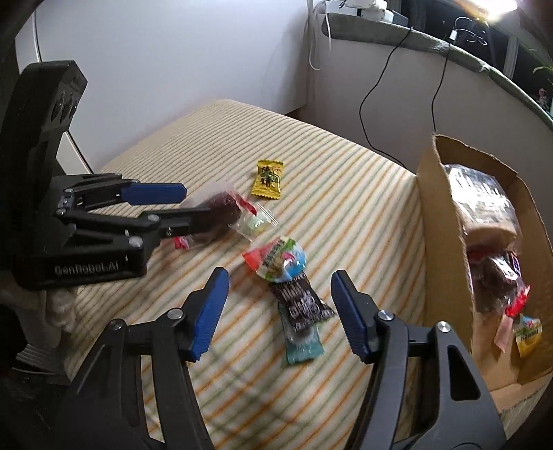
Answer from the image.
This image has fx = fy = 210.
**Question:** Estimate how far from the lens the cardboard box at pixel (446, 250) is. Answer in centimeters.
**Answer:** It's about 11.5 centimeters away.

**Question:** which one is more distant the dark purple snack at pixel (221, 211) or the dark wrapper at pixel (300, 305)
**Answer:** It would be the dark purple snack.

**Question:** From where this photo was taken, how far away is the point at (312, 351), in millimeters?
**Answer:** Roughly 118 millimeters from the viewpoint.

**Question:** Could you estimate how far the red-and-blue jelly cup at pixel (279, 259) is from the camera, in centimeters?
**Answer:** About 14.5 centimeters.

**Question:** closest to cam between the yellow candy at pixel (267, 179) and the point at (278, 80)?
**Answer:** That would be the yellow candy at pixel (267, 179).

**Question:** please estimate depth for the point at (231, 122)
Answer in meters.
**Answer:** Around 0.303 meters.

